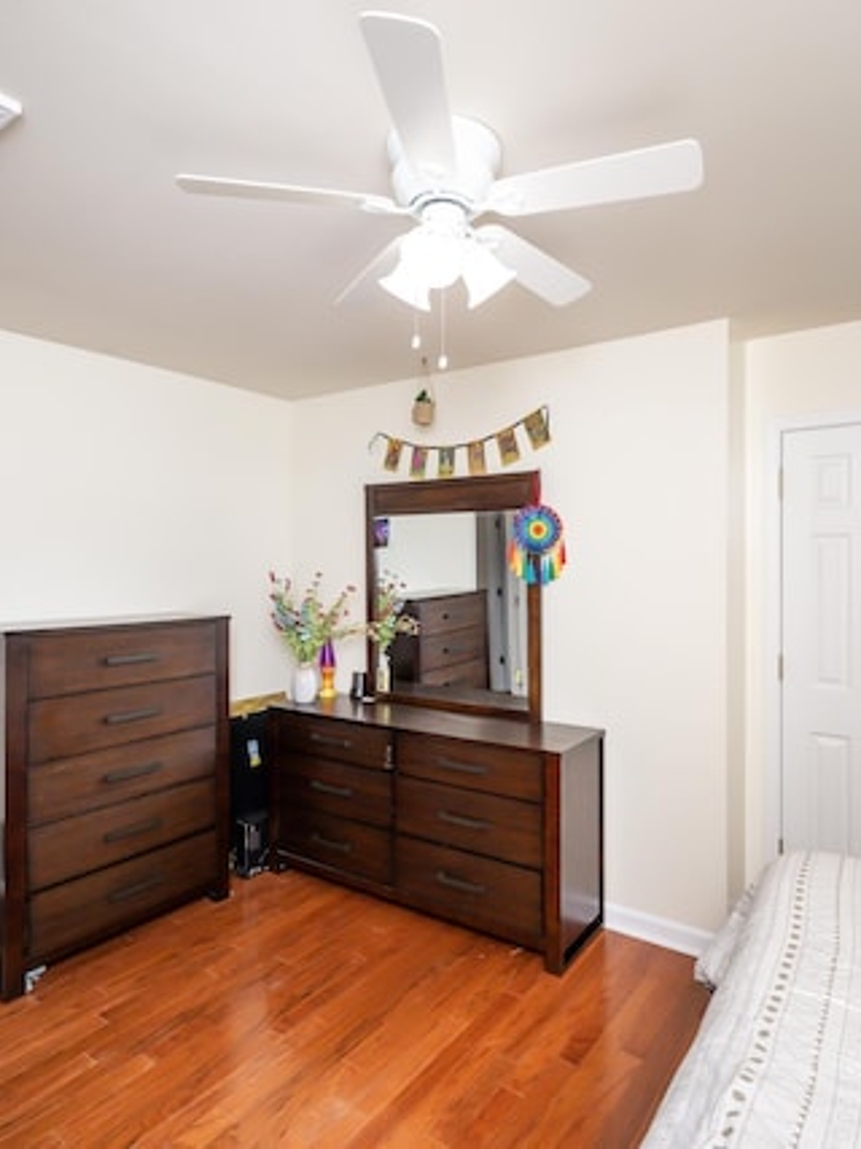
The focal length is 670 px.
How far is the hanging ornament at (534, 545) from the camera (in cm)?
291.8
